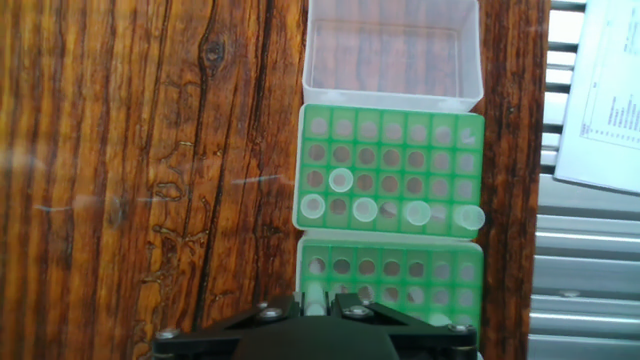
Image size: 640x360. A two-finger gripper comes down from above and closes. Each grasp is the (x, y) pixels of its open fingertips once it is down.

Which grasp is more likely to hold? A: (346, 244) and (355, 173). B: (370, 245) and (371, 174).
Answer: B

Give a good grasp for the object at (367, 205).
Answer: [[353, 235], [372, 182]]

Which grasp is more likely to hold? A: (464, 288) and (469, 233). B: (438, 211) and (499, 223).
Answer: B

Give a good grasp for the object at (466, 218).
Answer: [[465, 245], [472, 190]]

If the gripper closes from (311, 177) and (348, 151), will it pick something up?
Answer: No

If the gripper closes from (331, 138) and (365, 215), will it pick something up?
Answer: No

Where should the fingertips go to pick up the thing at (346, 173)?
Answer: [[315, 199], [365, 162]]

